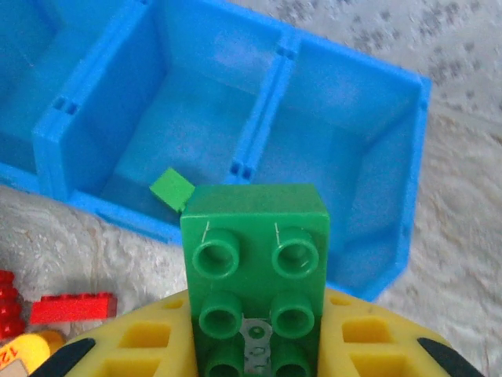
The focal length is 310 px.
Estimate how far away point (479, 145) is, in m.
0.439
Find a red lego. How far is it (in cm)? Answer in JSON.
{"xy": [86, 306], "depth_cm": 27.4}
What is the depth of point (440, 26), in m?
0.377
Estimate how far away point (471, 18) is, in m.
0.359
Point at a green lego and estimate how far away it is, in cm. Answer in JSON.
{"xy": [255, 239], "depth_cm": 6.8}
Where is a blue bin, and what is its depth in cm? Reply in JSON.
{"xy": [49, 37], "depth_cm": 37.9}
